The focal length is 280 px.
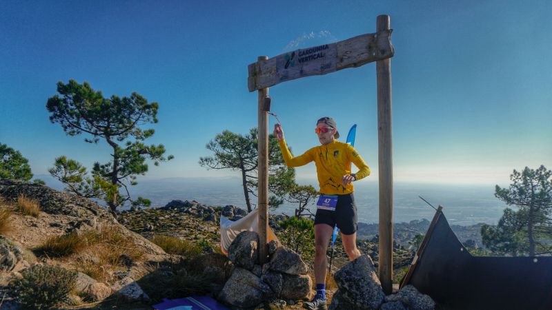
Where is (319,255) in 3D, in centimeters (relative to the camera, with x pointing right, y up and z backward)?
(57, -131, -371)

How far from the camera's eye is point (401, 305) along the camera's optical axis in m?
2.99

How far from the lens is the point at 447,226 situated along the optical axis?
3.06 metres

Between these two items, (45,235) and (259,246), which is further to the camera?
(45,235)

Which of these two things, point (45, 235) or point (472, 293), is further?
point (45, 235)

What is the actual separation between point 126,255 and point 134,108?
13.7 metres

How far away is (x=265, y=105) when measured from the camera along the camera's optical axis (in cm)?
462

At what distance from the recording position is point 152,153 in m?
17.2

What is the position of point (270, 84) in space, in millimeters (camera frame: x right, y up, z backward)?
(-93, 1123, -4512)

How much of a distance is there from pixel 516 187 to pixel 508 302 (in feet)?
115

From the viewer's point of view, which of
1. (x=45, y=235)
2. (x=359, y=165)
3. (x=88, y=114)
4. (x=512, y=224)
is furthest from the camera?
(x=512, y=224)

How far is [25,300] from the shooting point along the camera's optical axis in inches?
130

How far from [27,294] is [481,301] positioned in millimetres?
4892

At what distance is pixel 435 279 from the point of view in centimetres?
303

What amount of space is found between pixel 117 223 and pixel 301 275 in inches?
197

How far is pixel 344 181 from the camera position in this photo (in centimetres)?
336

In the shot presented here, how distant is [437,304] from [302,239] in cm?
675

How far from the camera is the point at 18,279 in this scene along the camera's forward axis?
142 inches

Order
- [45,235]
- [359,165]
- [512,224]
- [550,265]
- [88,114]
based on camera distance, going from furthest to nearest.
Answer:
[512,224] → [88,114] → [45,235] → [359,165] → [550,265]

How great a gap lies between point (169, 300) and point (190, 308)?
425mm

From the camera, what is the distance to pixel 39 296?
337cm

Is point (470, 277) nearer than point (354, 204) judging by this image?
Yes

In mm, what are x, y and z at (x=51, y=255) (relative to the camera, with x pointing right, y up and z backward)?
(-3786, -1704, -4789)
